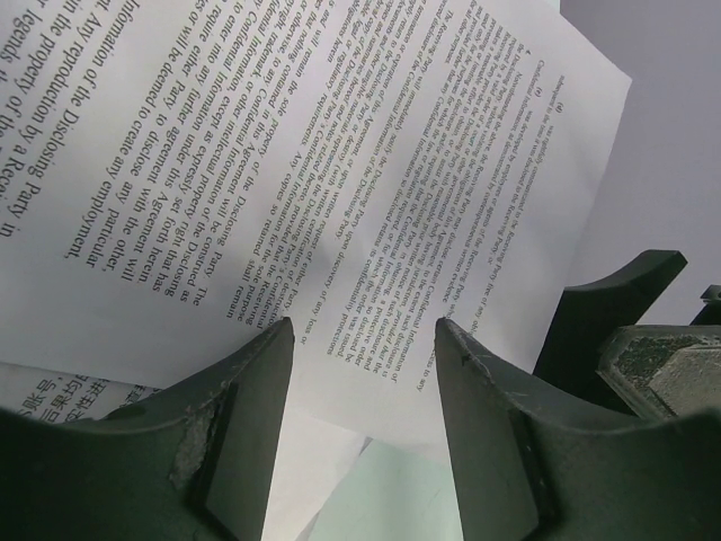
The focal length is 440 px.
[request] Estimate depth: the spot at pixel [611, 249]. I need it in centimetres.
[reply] about 41.9 centimetres
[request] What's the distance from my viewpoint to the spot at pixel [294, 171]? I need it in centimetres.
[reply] about 14.2 centimetres
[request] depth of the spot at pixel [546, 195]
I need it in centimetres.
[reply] about 20.4 centimetres
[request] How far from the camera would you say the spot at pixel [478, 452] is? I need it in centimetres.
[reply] about 9.2 centimetres
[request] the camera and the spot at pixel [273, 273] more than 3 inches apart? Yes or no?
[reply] yes
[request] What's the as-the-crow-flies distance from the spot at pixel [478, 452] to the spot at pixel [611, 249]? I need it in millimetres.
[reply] about 394 millimetres
